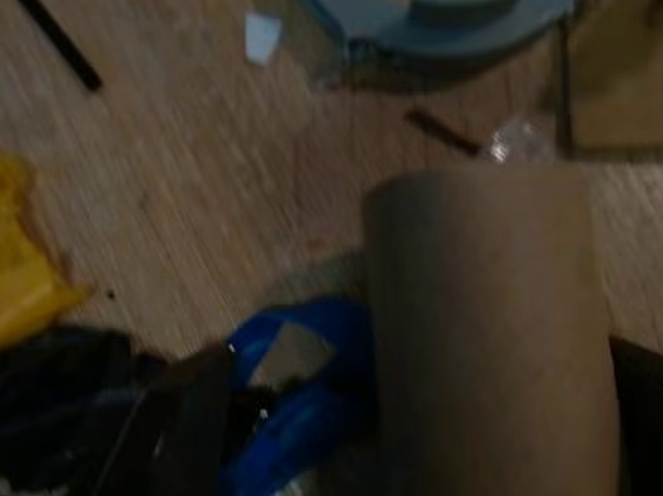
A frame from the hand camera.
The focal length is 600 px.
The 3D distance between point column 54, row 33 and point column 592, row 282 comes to 12.1 centimeters.
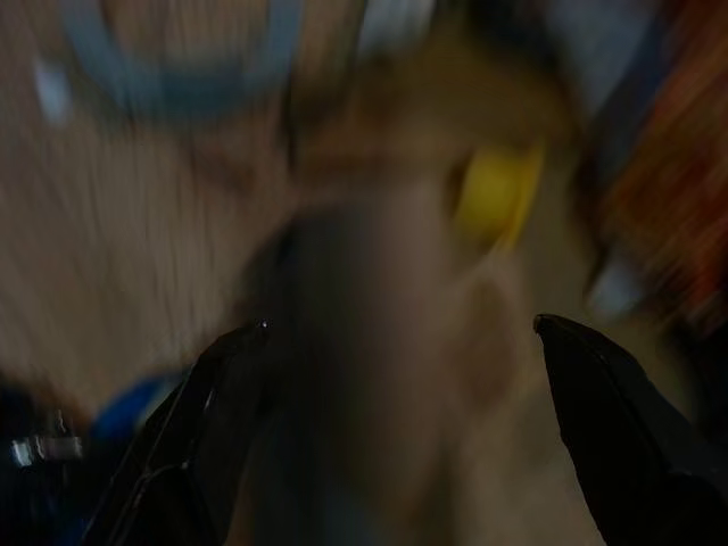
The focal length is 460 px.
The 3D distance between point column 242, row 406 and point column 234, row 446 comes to 0.8 centimeters.
